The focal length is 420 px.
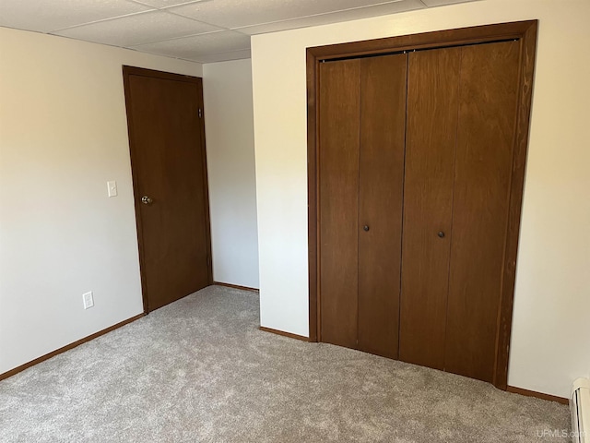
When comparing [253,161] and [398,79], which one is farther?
[253,161]

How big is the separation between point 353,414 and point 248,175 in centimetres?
241

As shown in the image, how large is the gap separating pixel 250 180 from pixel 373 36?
1891 millimetres

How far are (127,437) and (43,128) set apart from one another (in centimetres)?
201

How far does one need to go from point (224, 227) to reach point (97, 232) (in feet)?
4.32

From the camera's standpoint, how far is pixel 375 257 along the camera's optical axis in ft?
9.14

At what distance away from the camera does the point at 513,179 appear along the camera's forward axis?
2.27 meters

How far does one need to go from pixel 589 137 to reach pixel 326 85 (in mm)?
1496

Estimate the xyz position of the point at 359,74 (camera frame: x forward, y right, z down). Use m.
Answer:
(2.63, 0.40, -0.92)

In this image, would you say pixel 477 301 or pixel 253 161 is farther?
pixel 253 161

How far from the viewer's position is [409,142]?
2.54 m

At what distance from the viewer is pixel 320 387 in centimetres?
256

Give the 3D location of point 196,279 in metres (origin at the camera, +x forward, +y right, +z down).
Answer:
(4.25, -1.00, 0.58)

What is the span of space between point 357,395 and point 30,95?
109 inches

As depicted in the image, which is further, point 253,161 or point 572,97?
point 253,161

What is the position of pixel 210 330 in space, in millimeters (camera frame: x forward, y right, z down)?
(3344, -674, 873)

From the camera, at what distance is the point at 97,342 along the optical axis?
10.4 feet

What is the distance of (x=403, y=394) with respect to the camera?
2.46 metres

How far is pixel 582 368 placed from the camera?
2.29 metres

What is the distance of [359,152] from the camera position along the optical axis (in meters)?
2.71

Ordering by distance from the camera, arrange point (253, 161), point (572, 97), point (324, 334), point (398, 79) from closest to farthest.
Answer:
1. point (572, 97)
2. point (398, 79)
3. point (324, 334)
4. point (253, 161)

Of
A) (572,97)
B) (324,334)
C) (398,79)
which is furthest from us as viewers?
(324,334)

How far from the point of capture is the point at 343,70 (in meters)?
2.67
